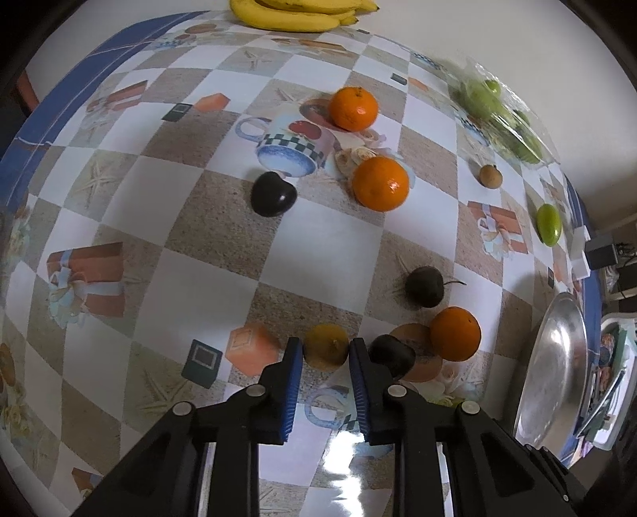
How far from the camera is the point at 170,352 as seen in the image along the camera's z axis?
0.120m

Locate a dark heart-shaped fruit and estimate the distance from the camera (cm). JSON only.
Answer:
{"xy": [273, 194], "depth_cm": 13.1}

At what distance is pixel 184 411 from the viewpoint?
64 mm

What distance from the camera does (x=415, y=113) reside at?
0.661 ft

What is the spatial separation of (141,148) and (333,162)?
15.8 centimetres

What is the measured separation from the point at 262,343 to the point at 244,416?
0.069 metres

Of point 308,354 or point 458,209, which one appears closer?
point 308,354

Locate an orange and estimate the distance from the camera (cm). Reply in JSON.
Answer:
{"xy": [455, 333], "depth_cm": 13.3}

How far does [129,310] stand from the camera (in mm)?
117

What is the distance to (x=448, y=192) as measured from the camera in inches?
7.39

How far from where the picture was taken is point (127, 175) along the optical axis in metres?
0.130

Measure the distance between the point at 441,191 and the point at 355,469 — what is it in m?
0.228

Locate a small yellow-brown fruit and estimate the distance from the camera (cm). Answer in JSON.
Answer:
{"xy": [325, 345], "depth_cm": 12.2}

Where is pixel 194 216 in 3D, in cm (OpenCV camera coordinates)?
(-8.2, -4.1, 13.8)

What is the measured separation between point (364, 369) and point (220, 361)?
0.269 feet

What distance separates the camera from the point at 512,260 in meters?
0.195

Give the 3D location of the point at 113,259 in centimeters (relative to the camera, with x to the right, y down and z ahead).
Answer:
(-14.1, -1.4, 12.0)

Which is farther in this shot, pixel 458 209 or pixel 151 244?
pixel 458 209

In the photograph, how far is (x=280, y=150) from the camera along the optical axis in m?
0.160

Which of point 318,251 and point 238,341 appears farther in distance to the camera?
point 318,251

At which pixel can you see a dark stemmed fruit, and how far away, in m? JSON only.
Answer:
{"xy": [424, 286], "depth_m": 0.145}
